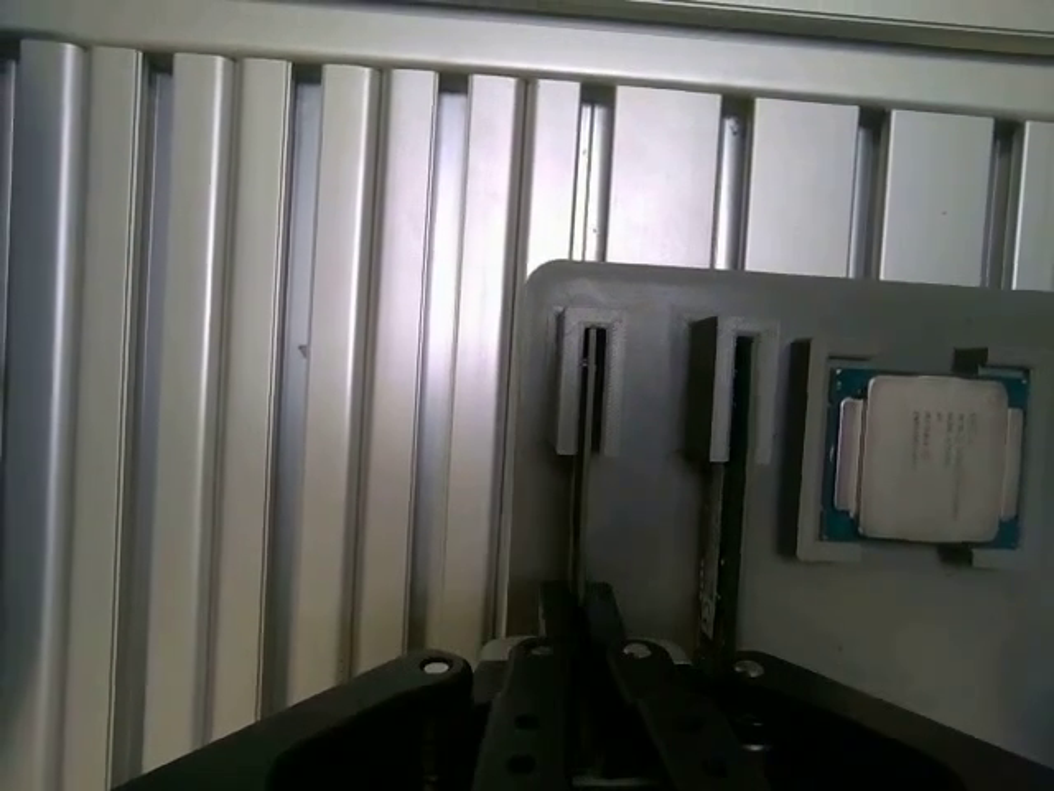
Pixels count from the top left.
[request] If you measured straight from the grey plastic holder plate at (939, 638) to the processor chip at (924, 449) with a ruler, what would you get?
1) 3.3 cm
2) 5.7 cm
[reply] 2
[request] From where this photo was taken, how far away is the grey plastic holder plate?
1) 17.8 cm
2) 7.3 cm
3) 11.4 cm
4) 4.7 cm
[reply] 1
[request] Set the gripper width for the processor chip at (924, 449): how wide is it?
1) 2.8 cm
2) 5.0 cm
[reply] 2
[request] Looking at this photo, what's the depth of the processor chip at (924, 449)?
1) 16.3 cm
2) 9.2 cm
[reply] 1
